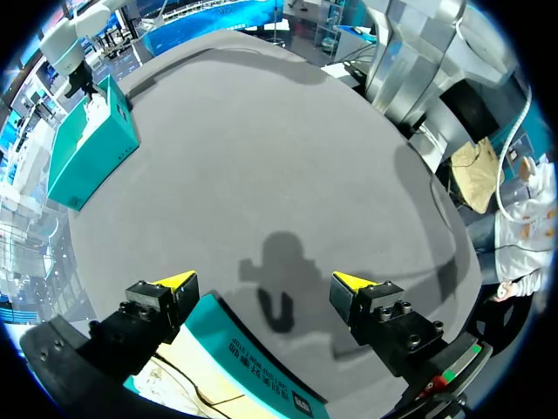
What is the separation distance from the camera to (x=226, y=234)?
322 mm

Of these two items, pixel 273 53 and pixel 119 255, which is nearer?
pixel 119 255

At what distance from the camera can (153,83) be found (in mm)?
458

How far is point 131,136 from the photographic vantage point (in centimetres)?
33.4

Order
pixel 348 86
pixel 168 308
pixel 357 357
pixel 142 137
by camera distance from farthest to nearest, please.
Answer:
pixel 348 86
pixel 142 137
pixel 357 357
pixel 168 308

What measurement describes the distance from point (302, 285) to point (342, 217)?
0.475 ft

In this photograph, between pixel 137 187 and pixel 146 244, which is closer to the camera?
pixel 146 244

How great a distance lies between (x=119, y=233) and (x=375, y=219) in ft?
1.85

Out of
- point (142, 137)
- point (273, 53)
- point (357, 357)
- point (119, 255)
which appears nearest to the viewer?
point (357, 357)

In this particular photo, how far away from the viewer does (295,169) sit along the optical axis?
0.36 metres

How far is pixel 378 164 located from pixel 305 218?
8.92 inches

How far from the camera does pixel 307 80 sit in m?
0.45

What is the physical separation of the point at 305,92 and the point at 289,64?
0.571 feet

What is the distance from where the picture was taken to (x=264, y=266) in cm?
30.8

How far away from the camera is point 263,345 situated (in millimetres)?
266

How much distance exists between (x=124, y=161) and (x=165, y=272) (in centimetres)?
31.8

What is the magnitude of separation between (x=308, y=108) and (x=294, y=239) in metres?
0.32

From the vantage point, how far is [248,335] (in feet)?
0.89

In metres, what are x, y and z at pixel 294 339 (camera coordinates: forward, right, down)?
(0.271, 0.037, 0.233)

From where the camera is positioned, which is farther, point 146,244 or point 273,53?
point 273,53

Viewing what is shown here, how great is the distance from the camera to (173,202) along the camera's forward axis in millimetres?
335

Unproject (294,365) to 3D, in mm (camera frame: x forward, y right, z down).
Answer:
(253, 39, 293)

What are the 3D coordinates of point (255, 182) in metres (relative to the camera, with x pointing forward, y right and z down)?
(0.351, -0.034, -0.052)
